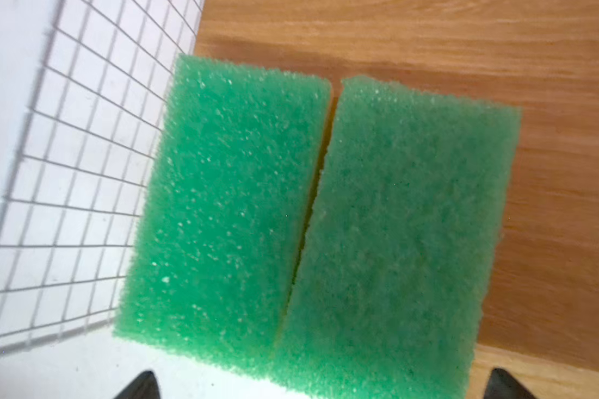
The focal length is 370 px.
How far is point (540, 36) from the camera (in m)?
0.156
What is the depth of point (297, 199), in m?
0.147
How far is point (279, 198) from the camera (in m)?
0.149
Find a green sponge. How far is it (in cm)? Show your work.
Location: (375, 349)
Edge pixels: (305, 243), (487, 282)
Apparent span = √((487 - 305)² + (282 - 243)²) = 186 px
Physical span ≈ 6.7 cm
Distance from the camera = focal length · physical span / apparent span = 370 · 6.7 / 186 = 13.3 cm
